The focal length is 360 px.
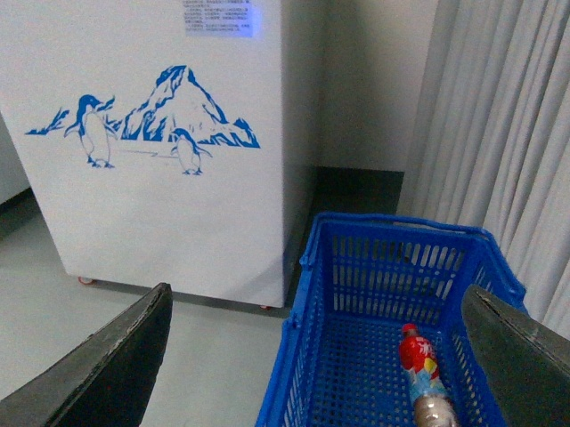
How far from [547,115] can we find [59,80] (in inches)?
27.65

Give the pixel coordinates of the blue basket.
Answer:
[400, 222]

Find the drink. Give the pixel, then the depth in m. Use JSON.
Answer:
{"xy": [423, 374], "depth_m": 0.586}

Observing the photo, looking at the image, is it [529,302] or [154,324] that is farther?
[529,302]

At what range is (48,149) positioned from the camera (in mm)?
616

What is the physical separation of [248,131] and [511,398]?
20.20 inches

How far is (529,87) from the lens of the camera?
474 millimetres

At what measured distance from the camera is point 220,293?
74.1 centimetres

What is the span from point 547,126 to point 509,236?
0.602 feet

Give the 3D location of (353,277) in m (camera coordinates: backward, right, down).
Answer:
(-0.693, 0.132, 0.116)

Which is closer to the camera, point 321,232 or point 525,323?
point 525,323

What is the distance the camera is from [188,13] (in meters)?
0.48

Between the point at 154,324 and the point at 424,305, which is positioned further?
the point at 424,305

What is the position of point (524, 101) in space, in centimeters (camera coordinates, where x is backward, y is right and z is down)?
(-48.6, 33.1, -16.1)

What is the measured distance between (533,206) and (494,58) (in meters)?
0.24

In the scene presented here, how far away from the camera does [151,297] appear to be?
0.09 metres

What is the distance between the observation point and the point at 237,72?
0.51 metres

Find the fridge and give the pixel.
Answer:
(160, 213)

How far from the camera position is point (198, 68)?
0.51 meters

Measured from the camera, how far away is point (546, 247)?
488 mm
